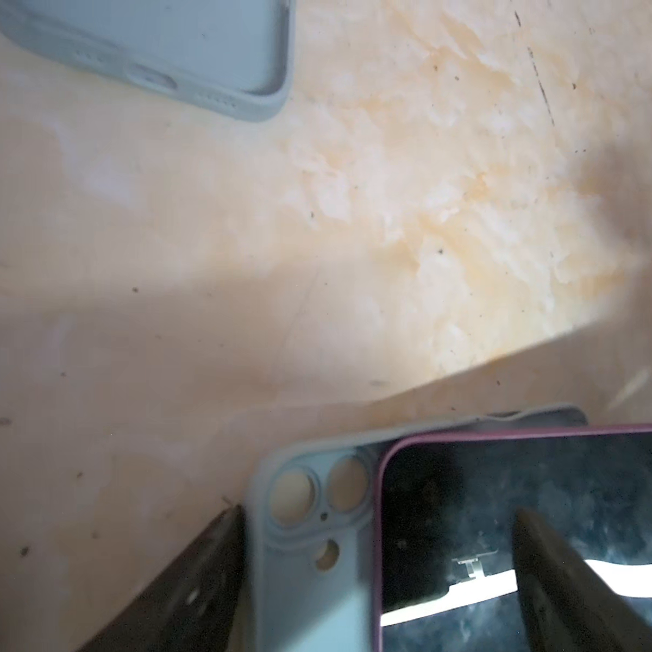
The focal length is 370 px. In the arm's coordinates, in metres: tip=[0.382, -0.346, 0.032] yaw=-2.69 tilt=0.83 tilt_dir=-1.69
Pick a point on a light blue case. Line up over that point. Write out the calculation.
Light blue case: pixel (312, 607)
Going straight down, the gripper lands at: (347, 516)
Error right in the picture: about -0.010 m
Error up in the picture: about -0.020 m
Picture right, in the arm's axes = (cos(yaw), sin(yaw)) = (cos(-2.69), sin(-2.69)) = (-0.900, -0.436)
Picture up, in the arm's axes = (-sin(yaw), cos(yaw)) = (0.436, -0.900)
Move = error right * picture right + error up * picture up = -0.010 * (-0.900, -0.436) + (-0.020) * (0.436, -0.900) = (0.000, 0.022) m
New position = tip + move = (0.382, -0.346) + (0.000, 0.022) = (0.382, -0.324) m
Distance to move = sqrt(0.000^2 + 0.022^2) = 0.022 m
Lined up already (within 0.02 m)? 0.022 >= 0.02, so no
